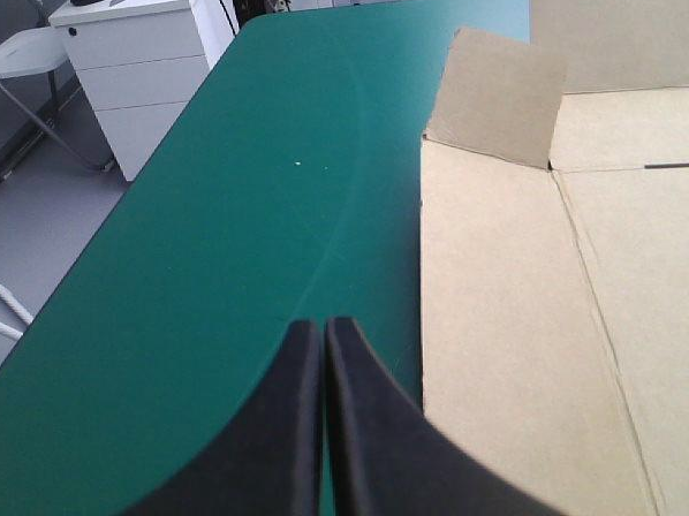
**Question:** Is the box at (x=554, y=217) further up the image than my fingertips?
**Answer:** yes

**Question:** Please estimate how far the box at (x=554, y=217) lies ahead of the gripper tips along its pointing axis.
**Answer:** 9.9 in

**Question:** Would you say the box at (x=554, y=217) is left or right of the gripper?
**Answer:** right

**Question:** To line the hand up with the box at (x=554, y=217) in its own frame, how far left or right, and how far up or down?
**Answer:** 6.3 in right; 2.6 in down

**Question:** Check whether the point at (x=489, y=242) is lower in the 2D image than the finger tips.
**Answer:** no

